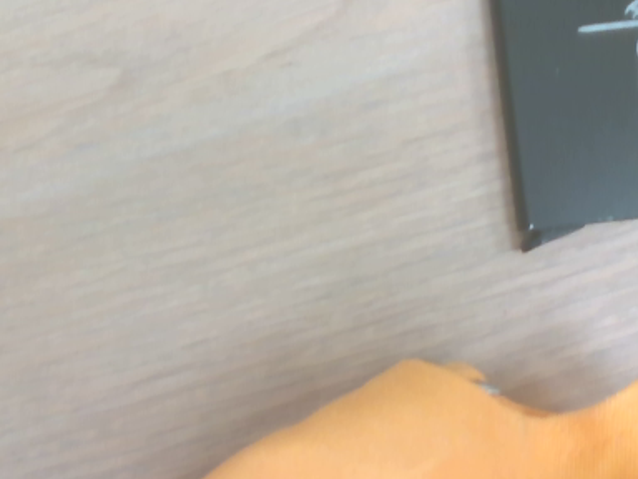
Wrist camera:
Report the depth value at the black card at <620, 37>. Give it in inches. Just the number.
9.5
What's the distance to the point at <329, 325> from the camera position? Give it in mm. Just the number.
239
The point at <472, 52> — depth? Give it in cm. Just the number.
24.4
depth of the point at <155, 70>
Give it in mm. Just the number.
239
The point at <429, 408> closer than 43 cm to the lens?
Yes.
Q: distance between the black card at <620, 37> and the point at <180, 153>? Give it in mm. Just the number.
107
